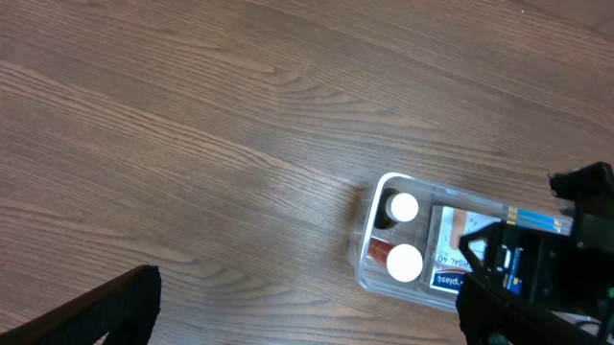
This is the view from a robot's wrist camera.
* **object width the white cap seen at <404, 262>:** 3 centimetres
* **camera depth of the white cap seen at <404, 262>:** 29 centimetres
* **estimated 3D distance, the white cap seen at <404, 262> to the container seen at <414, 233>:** 16 centimetres
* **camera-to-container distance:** 44 centimetres
